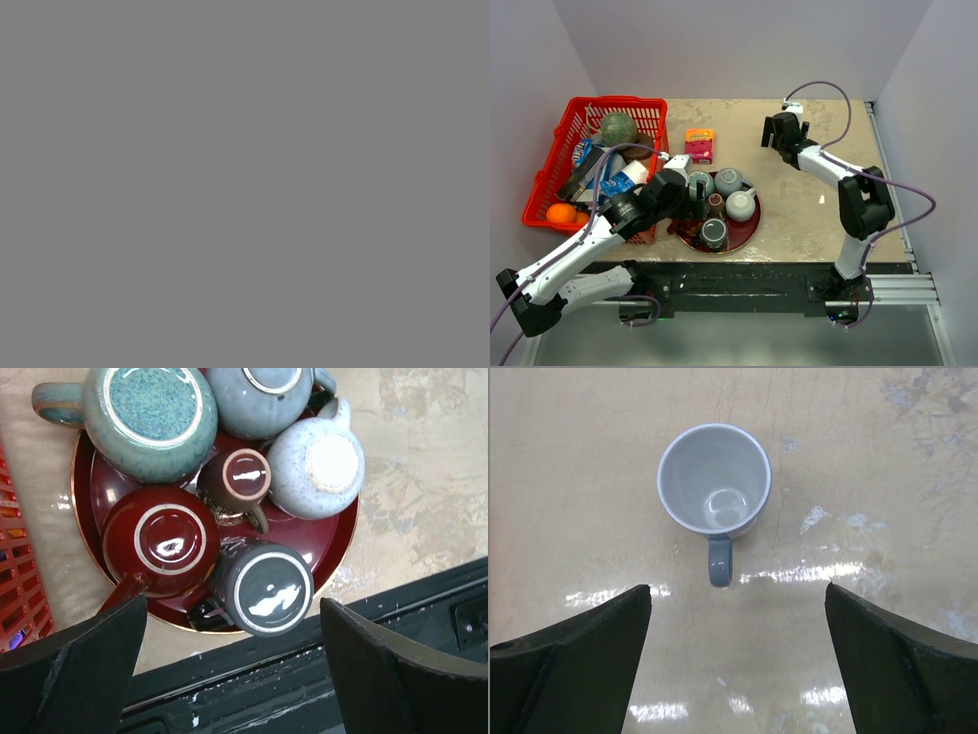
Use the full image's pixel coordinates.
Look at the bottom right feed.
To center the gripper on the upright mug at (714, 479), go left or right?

left

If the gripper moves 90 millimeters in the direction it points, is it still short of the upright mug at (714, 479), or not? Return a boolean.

true

